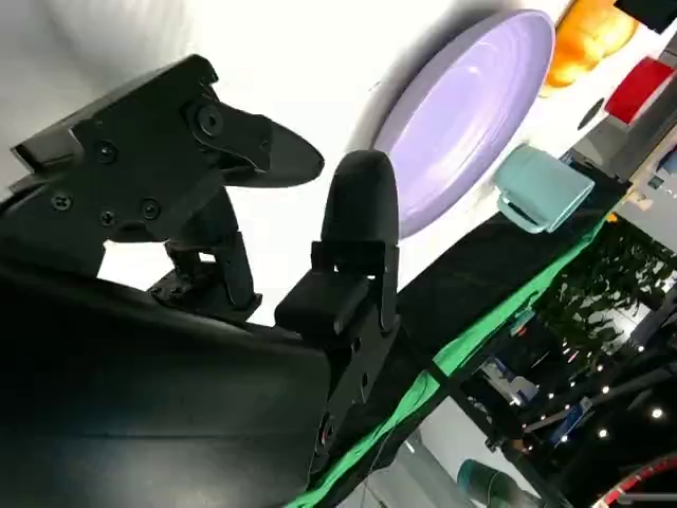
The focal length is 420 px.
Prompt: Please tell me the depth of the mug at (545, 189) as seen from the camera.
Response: 48.5 centimeters

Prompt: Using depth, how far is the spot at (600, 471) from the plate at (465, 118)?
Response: 515.9 centimeters

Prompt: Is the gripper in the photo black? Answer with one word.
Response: Yes

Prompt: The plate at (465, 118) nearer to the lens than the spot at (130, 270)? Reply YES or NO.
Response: NO

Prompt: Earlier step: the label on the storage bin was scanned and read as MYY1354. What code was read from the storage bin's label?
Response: The code read from the storage bin's label was MYY1354.

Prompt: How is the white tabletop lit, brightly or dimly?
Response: Brightly lit

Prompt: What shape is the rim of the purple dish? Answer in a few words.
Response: Round, seen as an oval

